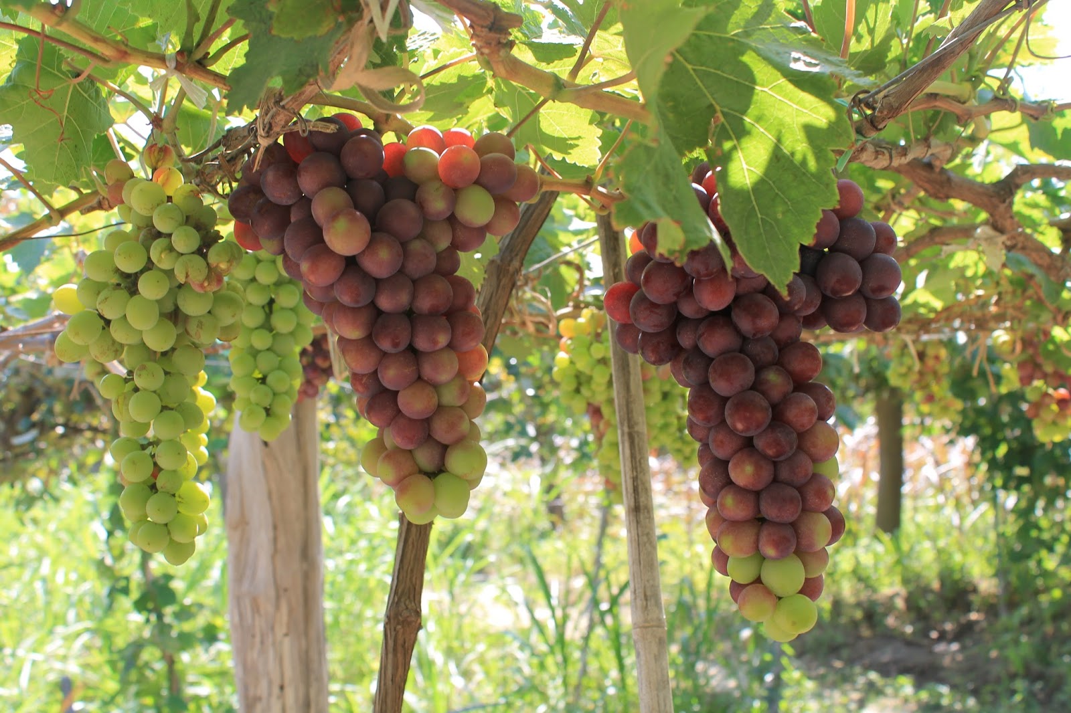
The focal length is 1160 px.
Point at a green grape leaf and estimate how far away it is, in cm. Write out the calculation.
Pixel: (661, 198)
Opposite edges: (628, 147), (693, 249)
Apparent span = √((693 - 628)² + (249 - 147)²) = 121 px
Physical span ≈ 6.3 cm
Distance from the camera = focal length · physical span / apparent span = 1160 · 6.3 / 121 = 60.4 cm
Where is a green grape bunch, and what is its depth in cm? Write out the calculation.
Pixel: (155, 348)
Opposite edges: (155, 174), (171, 563)
Apparent span = √((171 - 155)² + (563 - 174)²) = 389 px
Physical span ≈ 24.6 cm
Distance from the camera = focal length · physical span / apparent span = 1160 · 24.6 / 389 = 73.4 cm
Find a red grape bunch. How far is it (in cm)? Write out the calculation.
Pixel: (762, 391)
Opposite edges: (704, 166), (774, 638)
Apparent span = √((774 - 704)² + (638 - 166)²) = 477 px
Physical span ≈ 28.5 cm
Distance from the camera = focal length · physical span / apparent span = 1160 · 28.5 / 477 = 69.3 cm
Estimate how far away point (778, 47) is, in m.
0.67
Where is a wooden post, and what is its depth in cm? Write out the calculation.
Pixel: (890, 458)
Opposite edges: (889, 532), (891, 388)
Apparent span = √((891 - 889)² + (532 - 388)²) = 144 px
Physical span ≈ 56.8 cm
Distance from the camera = focal length · physical span / apparent span = 1160 · 56.8 / 144 = 457.6 cm
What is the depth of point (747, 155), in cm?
67.5
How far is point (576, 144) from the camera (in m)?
0.84
